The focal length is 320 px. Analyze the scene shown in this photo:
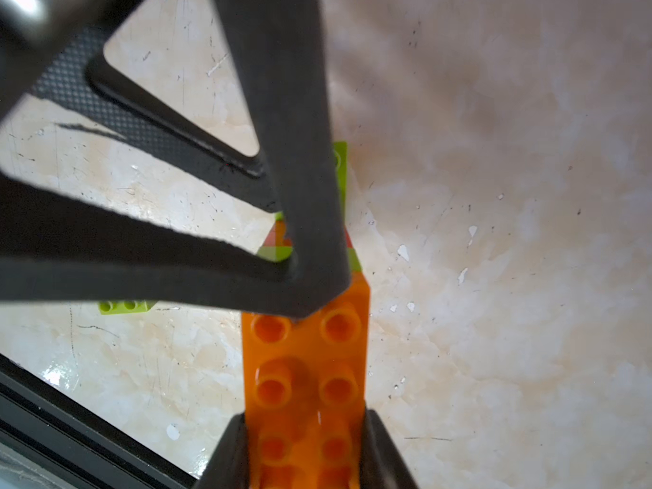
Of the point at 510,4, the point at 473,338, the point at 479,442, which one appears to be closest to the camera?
the point at 510,4

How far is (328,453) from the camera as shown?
8.3cm

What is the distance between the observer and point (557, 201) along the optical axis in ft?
0.674

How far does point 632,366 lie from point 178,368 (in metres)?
0.314

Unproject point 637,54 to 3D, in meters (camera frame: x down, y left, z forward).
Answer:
(-0.095, -0.167, 0.188)

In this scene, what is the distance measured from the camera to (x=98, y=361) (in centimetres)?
22.0

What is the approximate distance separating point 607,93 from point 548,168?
0.149 ft

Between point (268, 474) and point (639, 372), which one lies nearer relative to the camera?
point (268, 474)

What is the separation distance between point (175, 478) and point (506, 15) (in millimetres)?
368

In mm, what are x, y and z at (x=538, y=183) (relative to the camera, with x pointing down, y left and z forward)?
(-34, -125, 202)

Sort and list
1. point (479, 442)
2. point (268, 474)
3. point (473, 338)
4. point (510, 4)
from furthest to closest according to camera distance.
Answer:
point (479, 442), point (473, 338), point (510, 4), point (268, 474)

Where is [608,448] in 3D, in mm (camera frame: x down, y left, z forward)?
(139, -204, 250)

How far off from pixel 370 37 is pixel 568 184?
142mm

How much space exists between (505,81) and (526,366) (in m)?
0.173

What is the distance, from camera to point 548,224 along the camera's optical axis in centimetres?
20.8

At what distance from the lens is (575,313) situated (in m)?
0.223

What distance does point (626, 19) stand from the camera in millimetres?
184

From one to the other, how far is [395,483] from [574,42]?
223mm

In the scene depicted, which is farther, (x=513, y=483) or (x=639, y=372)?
(x=513, y=483)

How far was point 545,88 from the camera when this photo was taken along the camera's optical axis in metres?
0.190

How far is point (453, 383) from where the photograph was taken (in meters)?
0.233

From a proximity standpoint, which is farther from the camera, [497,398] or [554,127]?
[497,398]

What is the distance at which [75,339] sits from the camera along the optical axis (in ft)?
0.708
